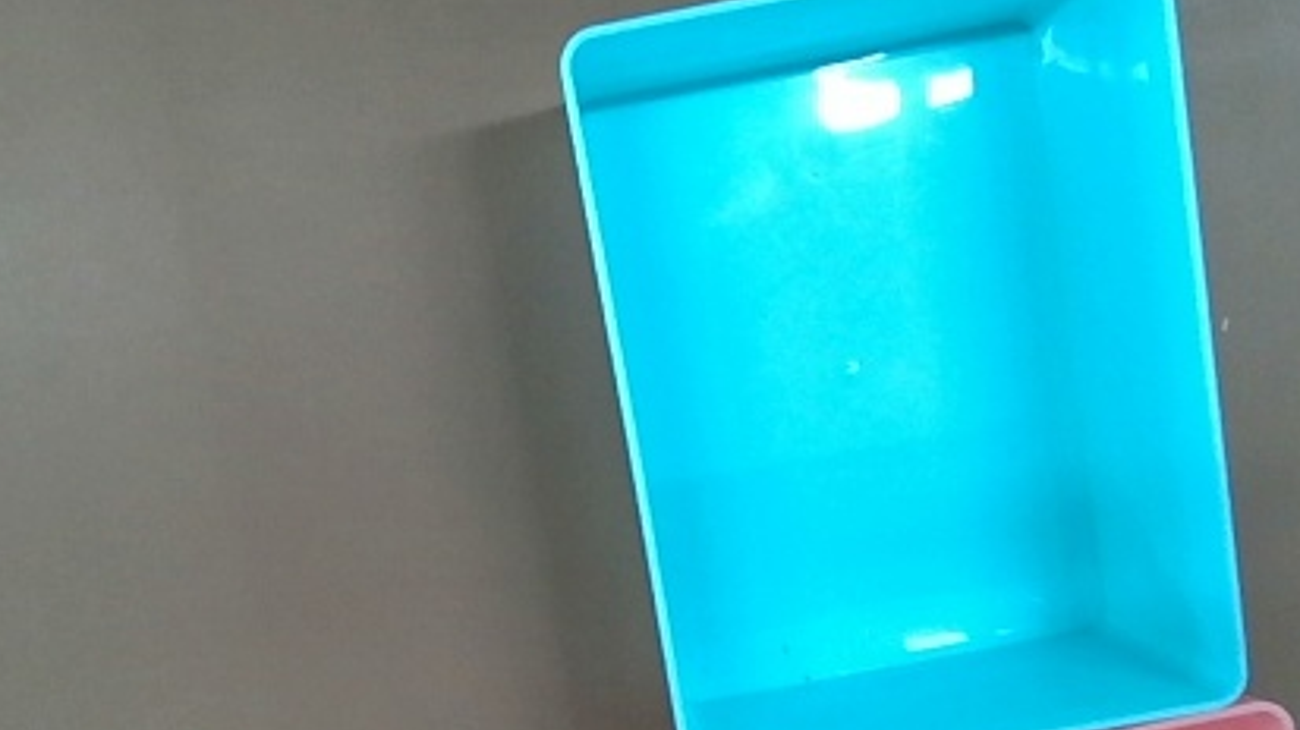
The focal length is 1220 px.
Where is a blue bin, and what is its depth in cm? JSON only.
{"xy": [892, 202], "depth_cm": 58.1}
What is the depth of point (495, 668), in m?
0.608
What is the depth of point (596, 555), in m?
0.601
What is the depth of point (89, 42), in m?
0.570
